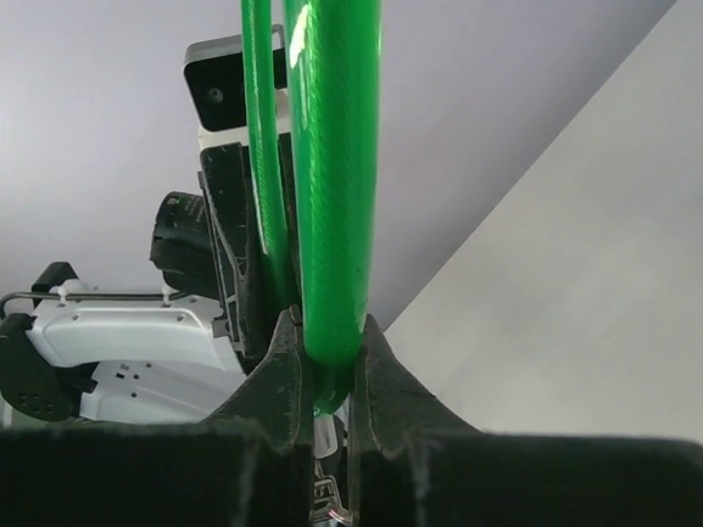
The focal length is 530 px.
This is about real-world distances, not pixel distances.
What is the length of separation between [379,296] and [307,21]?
2.608ft

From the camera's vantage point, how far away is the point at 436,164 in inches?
31.01

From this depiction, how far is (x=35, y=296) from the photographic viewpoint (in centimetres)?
44.1

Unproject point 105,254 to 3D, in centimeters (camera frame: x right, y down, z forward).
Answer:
(-36.0, -1.3, 75.9)

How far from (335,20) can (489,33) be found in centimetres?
73.7

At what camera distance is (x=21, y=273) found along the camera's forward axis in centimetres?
74.8

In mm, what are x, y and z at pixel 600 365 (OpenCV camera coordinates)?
(221, 91, 469)

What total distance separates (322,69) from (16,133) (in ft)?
2.46

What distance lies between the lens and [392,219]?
811mm

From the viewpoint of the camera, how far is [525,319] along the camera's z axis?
0.58 meters

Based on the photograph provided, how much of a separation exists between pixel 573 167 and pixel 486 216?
13.9 centimetres

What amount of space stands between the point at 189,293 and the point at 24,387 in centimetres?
19.4

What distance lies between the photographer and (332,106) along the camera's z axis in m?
0.08

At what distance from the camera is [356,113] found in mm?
79

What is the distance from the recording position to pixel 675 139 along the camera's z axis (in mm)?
551

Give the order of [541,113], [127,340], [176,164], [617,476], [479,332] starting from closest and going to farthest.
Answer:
[617,476]
[127,340]
[479,332]
[176,164]
[541,113]

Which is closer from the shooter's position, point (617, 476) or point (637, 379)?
point (617, 476)

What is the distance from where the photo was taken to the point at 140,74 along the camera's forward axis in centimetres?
66.8

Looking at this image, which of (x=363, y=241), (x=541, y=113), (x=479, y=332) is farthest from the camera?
(x=541, y=113)

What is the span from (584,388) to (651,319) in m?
0.08

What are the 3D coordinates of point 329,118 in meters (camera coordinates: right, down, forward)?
(-0.003, -0.022, 0.079)

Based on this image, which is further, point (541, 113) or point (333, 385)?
point (541, 113)

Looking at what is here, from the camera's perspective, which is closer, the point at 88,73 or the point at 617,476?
the point at 617,476
